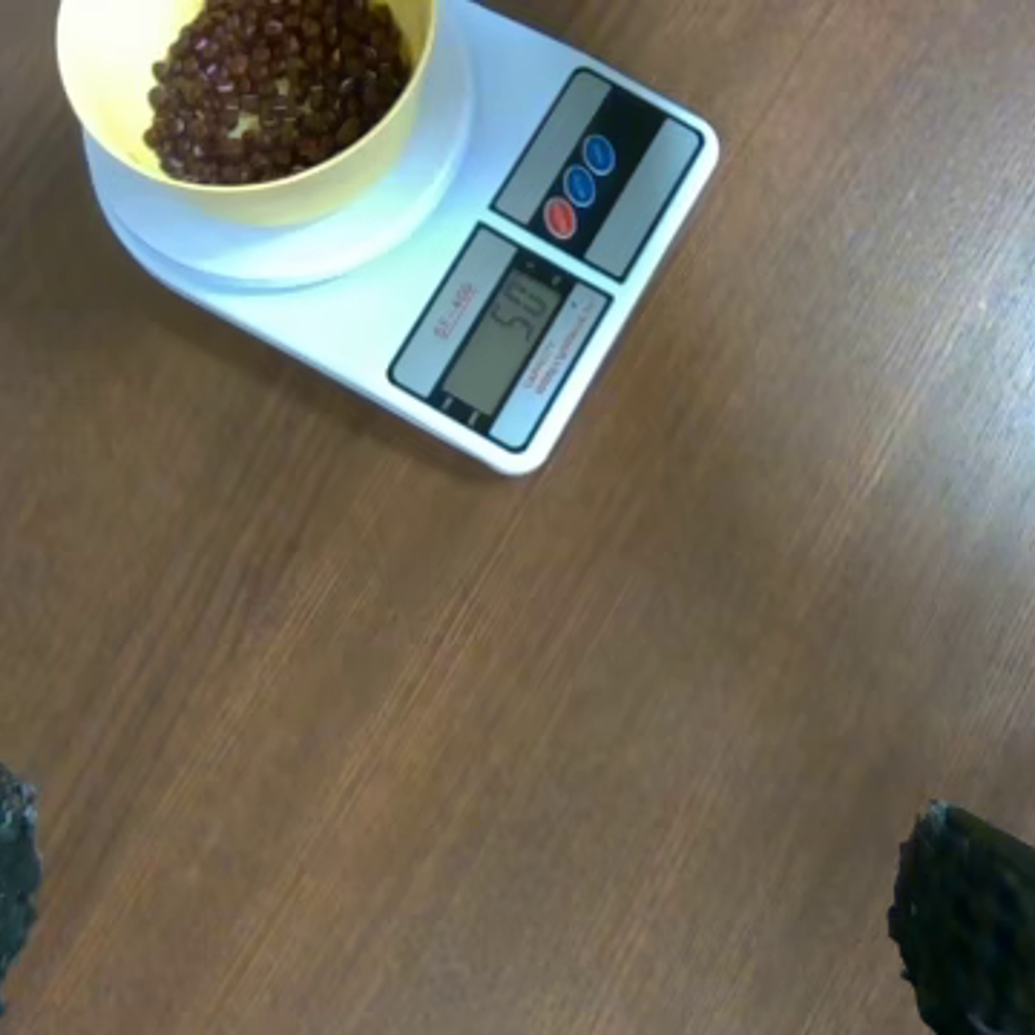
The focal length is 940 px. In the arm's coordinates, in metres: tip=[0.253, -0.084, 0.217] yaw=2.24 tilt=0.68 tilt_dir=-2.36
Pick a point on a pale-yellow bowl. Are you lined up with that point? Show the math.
Pale-yellow bowl: at (107, 104)
Going straight down, the gripper lands at: (539, 764)
Error right in the image ≈ -0.137 m
Error up in the image ≈ 0.209 m
Image right, in the arm's axes = (cos(yaw), sin(yaw)) = (cos(2.24), sin(2.24)) = (-0.620, 0.784)
Image up, in the arm's axes = (-sin(yaw), cos(yaw)) = (-0.784, -0.620)
Move = error right · image right + error up · image up = -0.137 · (-0.620, 0.784) + 0.209 · (-0.784, -0.620) = (-0.079, -0.237) m
New position = tip + move = (0.253, -0.084) + (-0.079, -0.237) = (0.174, -0.321) m
Length of the move = √((-0.079)² + (-0.237)²) = 0.250 m
Lined up (within 0.02 m)? 0.250 ≥ 0.02, so no
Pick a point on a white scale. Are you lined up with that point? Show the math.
White scale: at (452, 297)
Going straight down, the gripper lands at: (539, 764)
Error right in the image ≈ -0.029 m
Error up in the image ≈ 0.161 m
Image right, in the arm's axes = (cos(yaw), sin(yaw)) = (cos(2.24), sin(2.24)) = (-0.620, 0.784)
Image up, in the arm's axes = (-sin(yaw), cos(yaw)) = (-0.784, -0.620)
Move = error right · image right + error up · image up = -0.029 · (-0.620, 0.784) + 0.161 · (-0.784, -0.620) = (-0.108, -0.123) m
New position = tip + move = (0.253, -0.084) + (-0.108, -0.123) = (0.145, -0.207) m
Length of the move = √((-0.108)² + (-0.123)²) = 0.164 m
Lined up (within 0.02 m)? 0.164 ≥ 0.02, so no
